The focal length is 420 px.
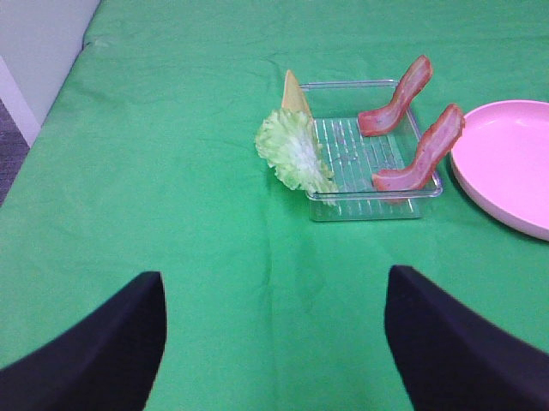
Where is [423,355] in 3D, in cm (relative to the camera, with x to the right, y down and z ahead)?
(3.4, 3.8, 9.7)

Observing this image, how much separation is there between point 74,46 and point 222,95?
27.5 centimetres

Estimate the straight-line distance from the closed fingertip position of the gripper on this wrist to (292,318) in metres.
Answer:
0.274

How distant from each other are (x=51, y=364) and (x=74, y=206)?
43.6 cm

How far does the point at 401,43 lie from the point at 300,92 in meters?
0.298

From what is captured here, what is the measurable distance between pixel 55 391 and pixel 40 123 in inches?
22.92

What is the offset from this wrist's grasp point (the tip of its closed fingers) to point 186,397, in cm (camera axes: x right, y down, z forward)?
(-6.8, 13.5, 21.6)

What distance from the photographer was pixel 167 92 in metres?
0.613

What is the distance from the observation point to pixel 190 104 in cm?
59.3

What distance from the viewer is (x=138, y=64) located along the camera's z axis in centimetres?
66.2

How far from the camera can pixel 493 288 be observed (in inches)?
15.67

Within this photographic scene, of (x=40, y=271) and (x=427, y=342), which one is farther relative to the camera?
(x=40, y=271)

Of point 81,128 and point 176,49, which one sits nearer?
point 81,128

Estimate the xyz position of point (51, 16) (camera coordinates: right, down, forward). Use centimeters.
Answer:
(-32.0, -24.7, 62.0)

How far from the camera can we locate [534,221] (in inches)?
17.44

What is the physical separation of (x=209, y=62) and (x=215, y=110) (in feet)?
0.402

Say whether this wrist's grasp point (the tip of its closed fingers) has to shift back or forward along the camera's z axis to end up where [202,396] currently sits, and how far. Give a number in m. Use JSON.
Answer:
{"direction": "forward", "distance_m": 0.217}

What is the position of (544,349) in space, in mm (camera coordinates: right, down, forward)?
(229, 138, 359)

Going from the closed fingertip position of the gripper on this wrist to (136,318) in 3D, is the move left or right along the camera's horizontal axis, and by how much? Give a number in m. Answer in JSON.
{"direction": "left", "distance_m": 0.031}

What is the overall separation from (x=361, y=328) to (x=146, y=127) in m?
0.370

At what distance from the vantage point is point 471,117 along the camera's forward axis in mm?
521

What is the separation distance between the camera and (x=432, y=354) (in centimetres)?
9.2

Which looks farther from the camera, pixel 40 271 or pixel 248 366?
pixel 40 271

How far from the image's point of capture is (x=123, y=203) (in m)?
0.473

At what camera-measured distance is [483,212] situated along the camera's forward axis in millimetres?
457

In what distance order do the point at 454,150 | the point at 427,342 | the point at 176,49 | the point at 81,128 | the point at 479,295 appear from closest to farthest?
the point at 427,342
the point at 479,295
the point at 454,150
the point at 81,128
the point at 176,49

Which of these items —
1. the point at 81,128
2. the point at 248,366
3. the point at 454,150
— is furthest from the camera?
the point at 81,128
